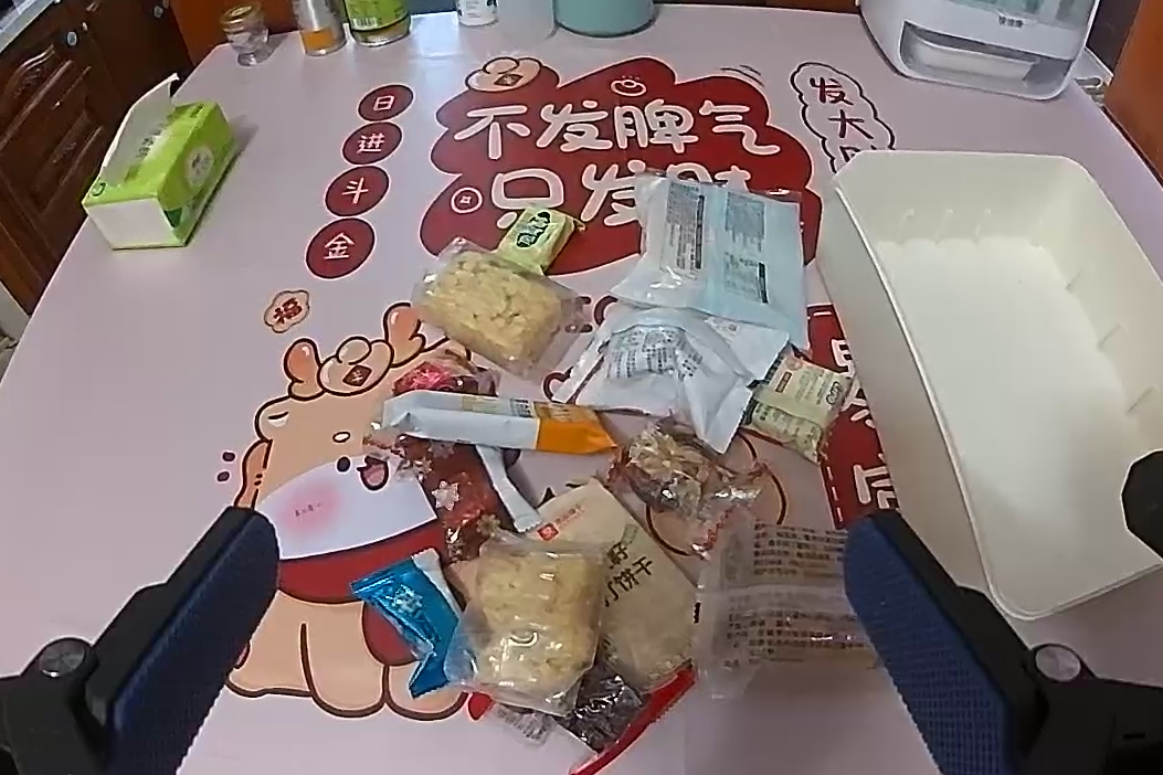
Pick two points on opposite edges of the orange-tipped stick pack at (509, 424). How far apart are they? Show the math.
Real span: about 11.8 cm
Endpoints: (382, 413), (609, 433)
Apparent span = sqrt((609 - 382)^2 + (433 - 413)^2) = 228 px
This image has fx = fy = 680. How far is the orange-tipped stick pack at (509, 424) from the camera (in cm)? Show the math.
Distance from the camera = focal length * real span / apparent span = 680 * 11.8 / 228 = 35.2 cm
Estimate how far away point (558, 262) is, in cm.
48.4
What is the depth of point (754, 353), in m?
0.38
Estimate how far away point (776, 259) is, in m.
0.45
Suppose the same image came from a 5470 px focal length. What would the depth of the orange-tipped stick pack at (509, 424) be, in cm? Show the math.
Distance from the camera = focal length * real span / apparent span = 5470 * 11.8 / 228 = 283.1 cm
